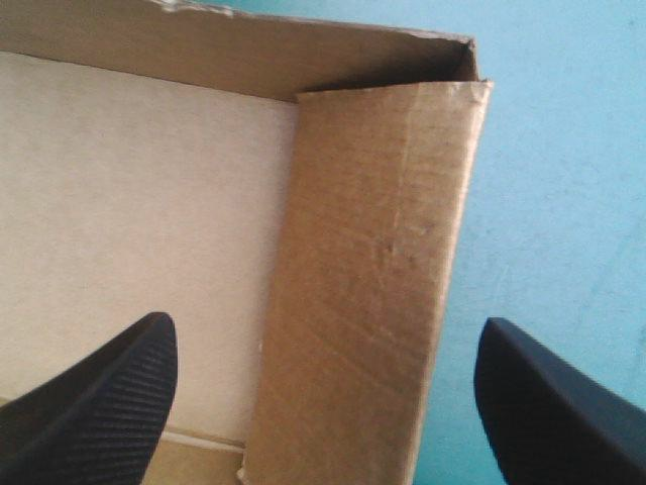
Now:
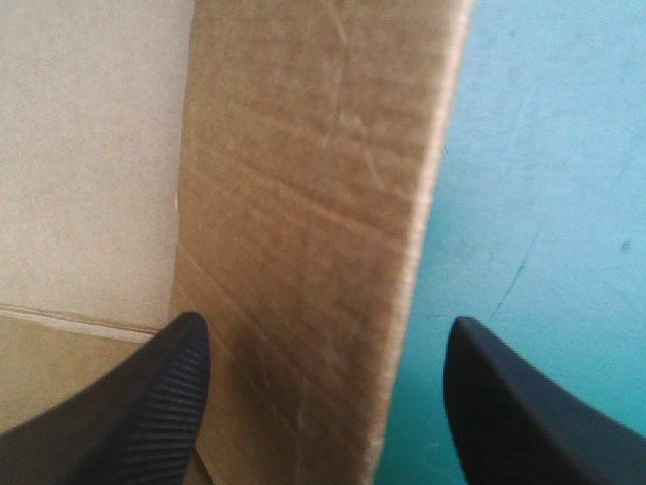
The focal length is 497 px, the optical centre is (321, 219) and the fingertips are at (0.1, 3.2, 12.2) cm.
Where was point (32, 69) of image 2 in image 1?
[153, 245]
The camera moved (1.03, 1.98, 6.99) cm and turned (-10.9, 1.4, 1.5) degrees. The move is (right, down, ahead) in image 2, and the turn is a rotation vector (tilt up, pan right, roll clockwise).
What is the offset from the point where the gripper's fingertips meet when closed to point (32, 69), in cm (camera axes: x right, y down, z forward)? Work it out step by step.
In image 1: (153, 245)
Lens distortion: small
Without the rotation = (153, 245) rotated by (10.9, -1.4, -1.5) degrees = (138, 154)
Parallax in x = 138 − 32 = 106 px
Pixels from centre = 138 − 321 = -183 px
Depth = (focal length × move right − pixels from centre × move ahead) ÷ parallax = (497 × 1.03 − (-183) × 6.99) ÷ 106 = (511.91 − (-1279.17)) ÷ 106 = 1791.08 ÷ 106 = 16.9 cm
Right of the camera ≈ -9.7 cm
Down from the camera ≈ -5.0 cm
Offset = (right, down, depth) − fingertips = (-9.7, -5.0, 16.9) − (0.1, 3.2, 12.2) = (-9.8, -8.2, 4.7) cm
If I closed now, would that point be between the fingertips? no
